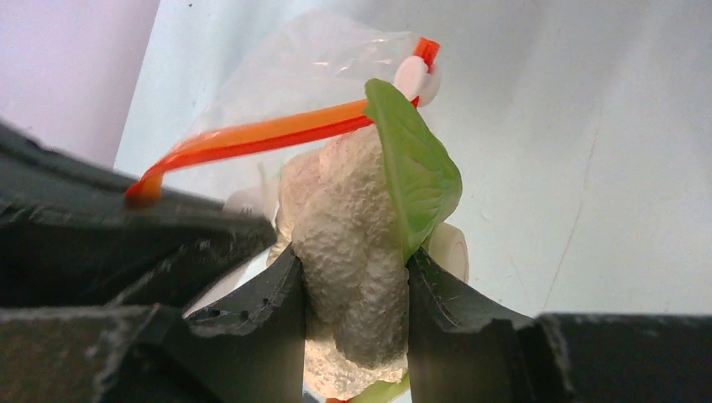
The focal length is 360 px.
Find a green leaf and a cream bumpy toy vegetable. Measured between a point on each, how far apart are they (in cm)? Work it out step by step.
Green leaf: pixel (423, 176), depth ≈ 11.4 cm
Cream bumpy toy vegetable: pixel (372, 189), depth ≈ 11.1 cm
Offset across the image ≈ 1.7 cm
Depth offset = 11.4 − 11.1 = 0.3 cm
Total distance = √(offset across the image² + depth offset²) = √(1.7² + 0.3²) = 1.7 cm
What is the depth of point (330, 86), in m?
0.396
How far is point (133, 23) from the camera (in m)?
0.596
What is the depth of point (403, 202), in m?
0.110
